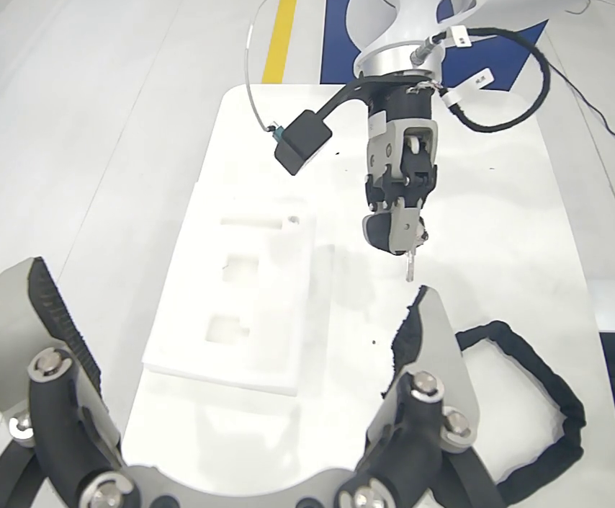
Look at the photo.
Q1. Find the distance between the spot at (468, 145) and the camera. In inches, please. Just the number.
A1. 26.2

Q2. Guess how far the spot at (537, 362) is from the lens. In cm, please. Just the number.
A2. 44.9

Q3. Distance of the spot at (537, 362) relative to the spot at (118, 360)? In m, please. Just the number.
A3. 1.067

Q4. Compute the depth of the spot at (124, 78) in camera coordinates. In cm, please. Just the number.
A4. 170.5

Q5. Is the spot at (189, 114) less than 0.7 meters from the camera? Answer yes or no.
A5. No

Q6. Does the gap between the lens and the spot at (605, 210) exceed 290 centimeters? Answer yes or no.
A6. No

